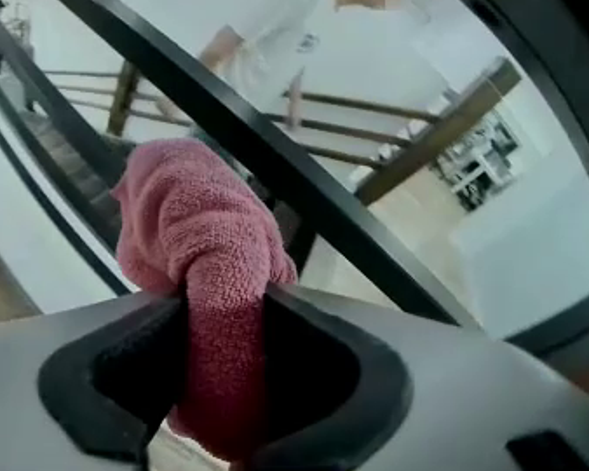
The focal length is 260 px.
From the camera, how far is the point at (370,63)?
~1.33 m

what is distance of the point at (464,191) to the camera
~4.55 m

closer one? the point at (307,84) / the point at (469,204)
the point at (307,84)

Which is the closer of the two, the point at (471,96) or the point at (330,128)?
the point at (471,96)

Find the depth of the point at (408,79).
~1.34 m

